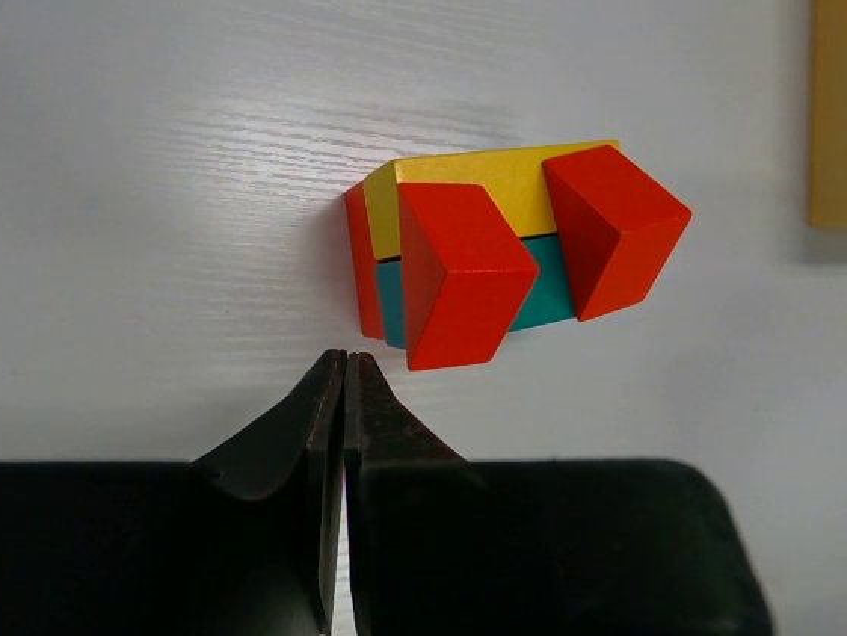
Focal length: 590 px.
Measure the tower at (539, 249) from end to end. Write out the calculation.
Real span: about 9.5 cm
Edges: (355, 270), (682, 233)
Span in the image = sqrt((682 - 355)^2 + (270 - 233)^2) = 329 px
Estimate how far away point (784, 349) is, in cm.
26.7
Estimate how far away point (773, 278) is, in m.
0.266
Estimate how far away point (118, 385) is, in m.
0.173
